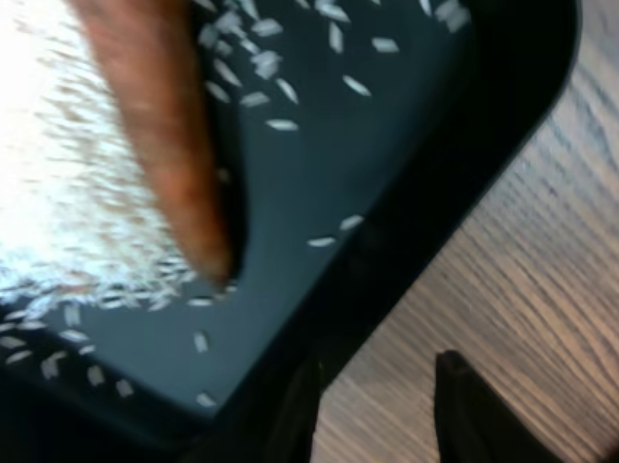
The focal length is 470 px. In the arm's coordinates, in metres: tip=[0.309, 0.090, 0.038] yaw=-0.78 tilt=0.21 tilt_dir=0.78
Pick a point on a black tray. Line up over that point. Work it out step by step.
Black tray: pixel (313, 301)
Going straight down, the gripper lands at: (375, 284)
Gap right in the image ~ -0.018 m
Gap up in the image ~ -0.006 m
Image right, in the arm's axes = (cos(yaw), sin(yaw)) = (cos(-0.78), sin(-0.78)) = (0.711, -0.703)
Image up, in the arm's axes = (-sin(yaw), cos(yaw)) = (0.703, 0.711)
Move = gap right * image right + gap up * image up = -0.018 * (0.711, -0.703) + (-0.006) * (0.703, 0.711) = (-0.017, 0.008) m
Target = tip + move = (0.309, 0.090) + (-0.017, 0.008) = (0.292, 0.098) m
Distance to move = sqrt((-0.017)**2 + 0.008**2) = 0.019 m
Lined up already (within 0.02 m)? 0.019 < 0.02, so yes
